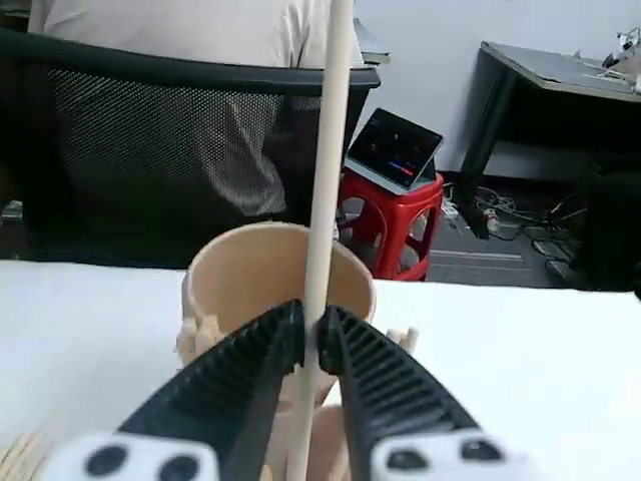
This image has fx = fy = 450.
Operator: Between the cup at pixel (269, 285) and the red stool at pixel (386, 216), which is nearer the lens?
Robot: The cup
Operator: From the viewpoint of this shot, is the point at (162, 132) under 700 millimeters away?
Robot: Yep
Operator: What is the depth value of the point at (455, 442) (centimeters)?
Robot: 7.9 centimeters
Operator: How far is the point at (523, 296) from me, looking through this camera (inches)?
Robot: 18.6 inches
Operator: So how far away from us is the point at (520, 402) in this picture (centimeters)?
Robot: 36.9 centimeters
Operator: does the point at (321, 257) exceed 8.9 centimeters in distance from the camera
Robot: Yep
